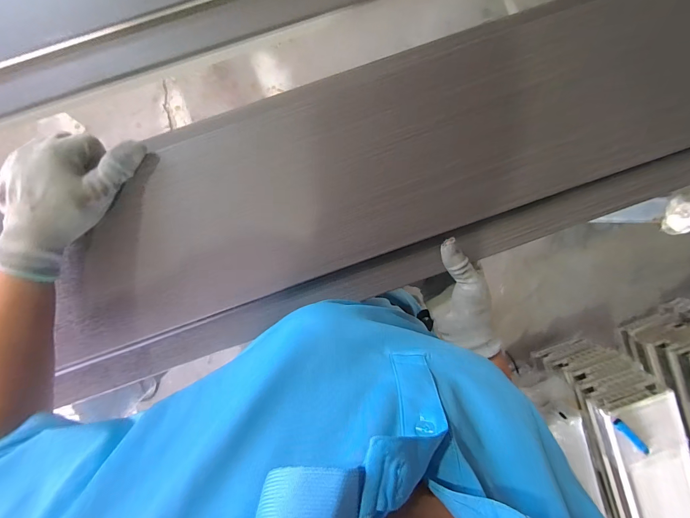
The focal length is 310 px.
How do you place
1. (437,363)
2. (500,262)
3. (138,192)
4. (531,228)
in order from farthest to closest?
(500,262)
(531,228)
(138,192)
(437,363)

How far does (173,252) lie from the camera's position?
0.321m

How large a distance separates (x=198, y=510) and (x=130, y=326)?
0.241 meters

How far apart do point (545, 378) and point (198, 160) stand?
141.6cm

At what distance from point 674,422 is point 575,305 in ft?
1.907

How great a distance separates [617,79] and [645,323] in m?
1.633

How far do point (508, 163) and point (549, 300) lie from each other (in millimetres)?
1380

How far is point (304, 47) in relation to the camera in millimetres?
1222

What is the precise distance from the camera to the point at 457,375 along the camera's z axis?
0.830 ft

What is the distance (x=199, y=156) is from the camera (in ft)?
1.017

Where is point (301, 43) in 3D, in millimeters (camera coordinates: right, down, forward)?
(-169, -845, 1210)

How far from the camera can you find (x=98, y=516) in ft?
0.483

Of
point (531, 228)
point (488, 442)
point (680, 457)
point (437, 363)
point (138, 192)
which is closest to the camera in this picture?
point (488, 442)

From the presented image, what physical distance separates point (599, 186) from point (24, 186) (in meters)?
0.554

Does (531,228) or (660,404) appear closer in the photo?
(531,228)

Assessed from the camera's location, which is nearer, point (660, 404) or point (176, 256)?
point (176, 256)

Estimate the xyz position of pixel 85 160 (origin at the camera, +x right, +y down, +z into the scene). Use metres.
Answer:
(-0.245, -0.093, 0.292)

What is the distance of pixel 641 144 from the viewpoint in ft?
1.074

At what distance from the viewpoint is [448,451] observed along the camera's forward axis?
188 millimetres

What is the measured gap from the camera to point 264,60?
1222mm

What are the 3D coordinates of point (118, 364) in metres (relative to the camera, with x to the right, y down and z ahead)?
(-0.247, 0.115, 0.337)

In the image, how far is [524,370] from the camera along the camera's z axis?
1300 mm

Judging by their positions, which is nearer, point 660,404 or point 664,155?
point 664,155
